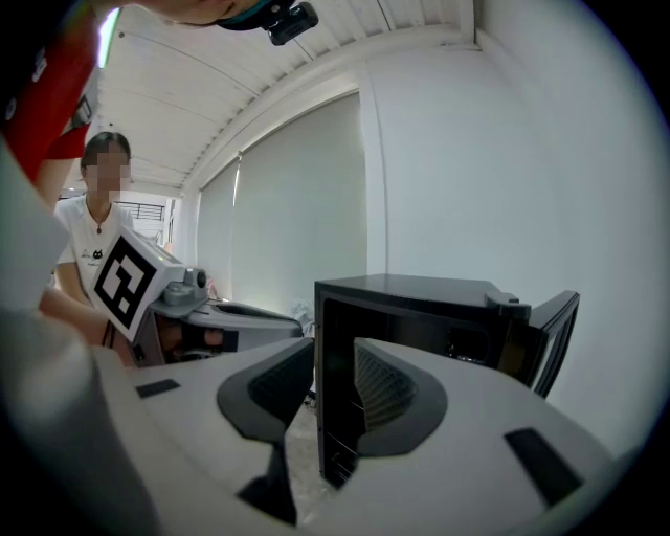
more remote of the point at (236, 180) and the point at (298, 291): The point at (236, 180).
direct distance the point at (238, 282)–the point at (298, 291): 95.8 cm.
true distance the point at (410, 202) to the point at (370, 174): 26.5 cm.
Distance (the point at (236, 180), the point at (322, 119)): 133.6 cm.
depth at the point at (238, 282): 166.6 cm.
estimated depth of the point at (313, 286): 114.2 cm.
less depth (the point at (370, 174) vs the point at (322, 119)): The point at (370, 174).
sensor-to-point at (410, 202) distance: 65.2 cm.
